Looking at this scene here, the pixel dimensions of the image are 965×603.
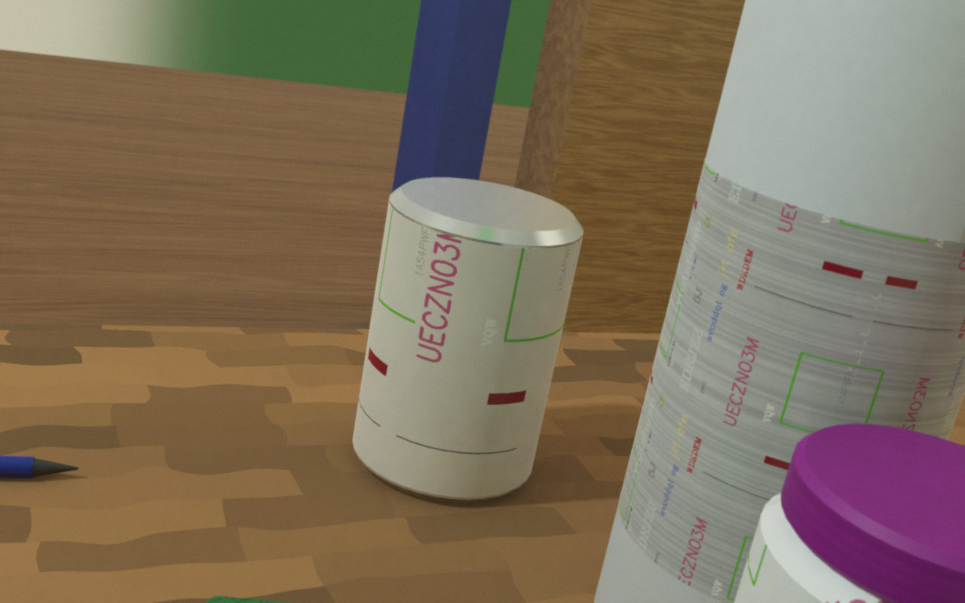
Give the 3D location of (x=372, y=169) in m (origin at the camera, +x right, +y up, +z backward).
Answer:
(-0.355, 0.425, -3.463)

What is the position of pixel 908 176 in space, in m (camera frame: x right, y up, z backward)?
(0.103, 0.030, -0.260)

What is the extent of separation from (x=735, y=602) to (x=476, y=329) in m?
0.150

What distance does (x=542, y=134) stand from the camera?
1869mm

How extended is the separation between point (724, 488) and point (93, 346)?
30.4 centimetres

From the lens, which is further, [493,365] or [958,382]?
[493,365]

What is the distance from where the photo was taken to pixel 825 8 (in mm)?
260

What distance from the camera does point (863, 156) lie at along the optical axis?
0.261 metres

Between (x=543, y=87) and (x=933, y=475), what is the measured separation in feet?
5.502

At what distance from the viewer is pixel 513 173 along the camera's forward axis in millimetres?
3776

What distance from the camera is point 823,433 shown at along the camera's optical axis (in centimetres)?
25.4

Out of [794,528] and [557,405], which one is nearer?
[794,528]

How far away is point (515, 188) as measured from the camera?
0.430 m

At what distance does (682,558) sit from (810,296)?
0.288ft

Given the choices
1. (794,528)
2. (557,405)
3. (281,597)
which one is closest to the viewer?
(794,528)

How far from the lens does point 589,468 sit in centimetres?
45.5

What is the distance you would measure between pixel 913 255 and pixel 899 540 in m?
0.083

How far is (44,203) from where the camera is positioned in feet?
8.451

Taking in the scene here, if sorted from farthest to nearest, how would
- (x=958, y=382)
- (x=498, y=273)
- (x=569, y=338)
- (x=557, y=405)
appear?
(x=569, y=338) → (x=557, y=405) → (x=498, y=273) → (x=958, y=382)

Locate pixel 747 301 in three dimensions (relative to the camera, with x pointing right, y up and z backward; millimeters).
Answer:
(71, 0, -285)

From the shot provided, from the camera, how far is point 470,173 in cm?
198.8
